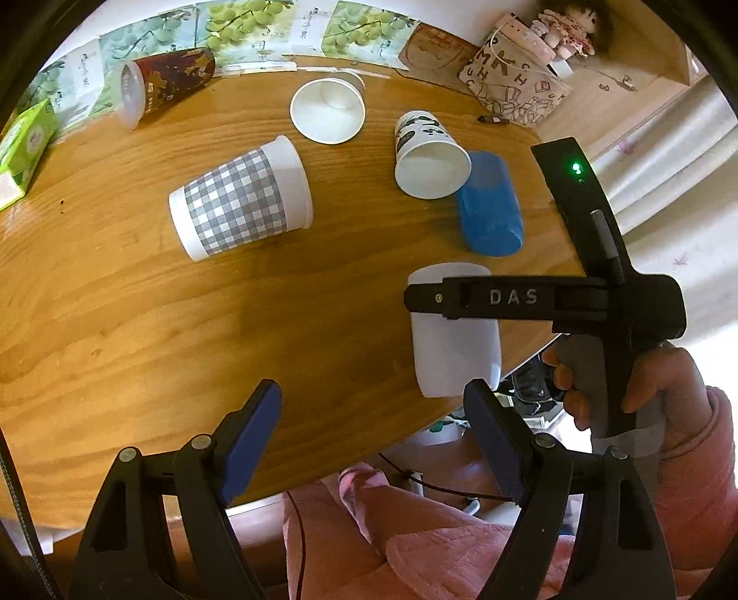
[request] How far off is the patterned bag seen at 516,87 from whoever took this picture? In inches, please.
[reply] 14.0 inches
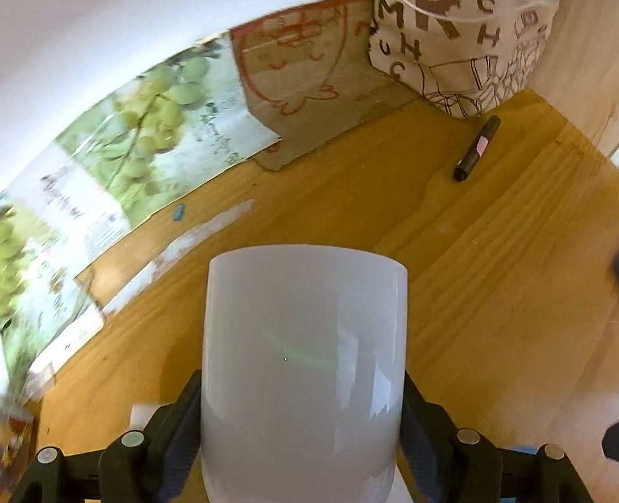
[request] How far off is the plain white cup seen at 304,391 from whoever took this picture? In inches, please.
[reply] 2.9 inches
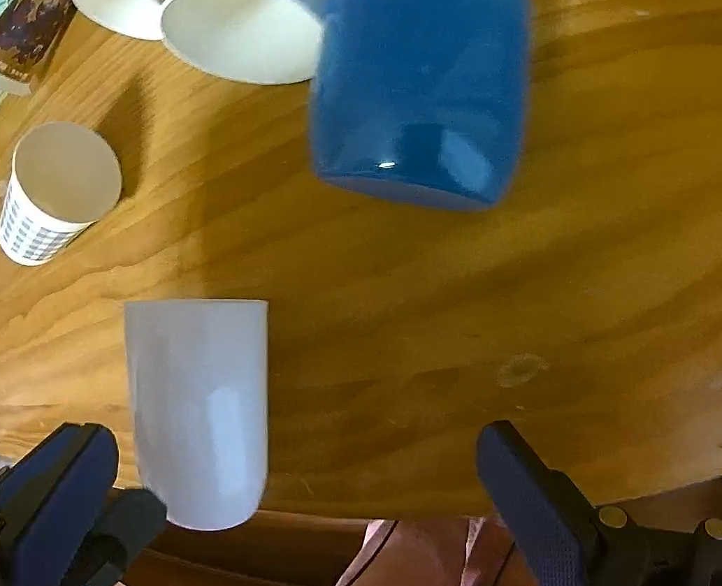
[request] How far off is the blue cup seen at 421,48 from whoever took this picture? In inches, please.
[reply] 4.1 inches
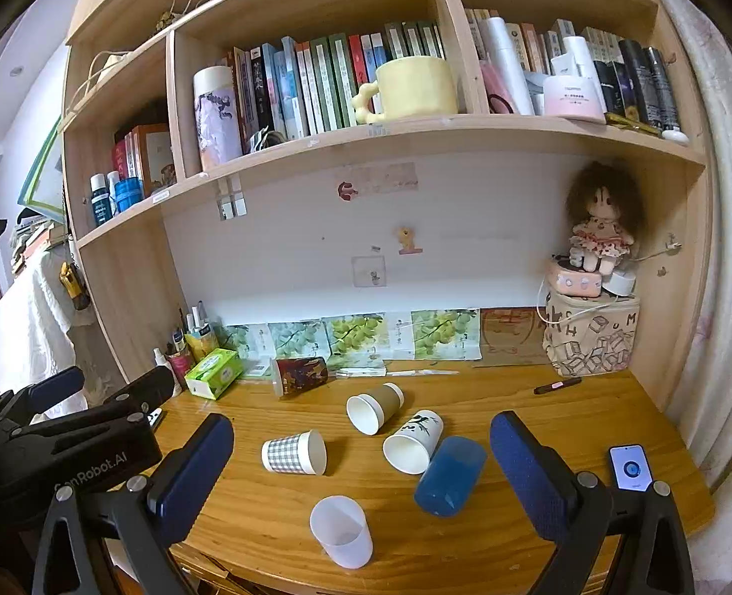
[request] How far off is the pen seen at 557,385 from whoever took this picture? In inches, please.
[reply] 19.2 inches
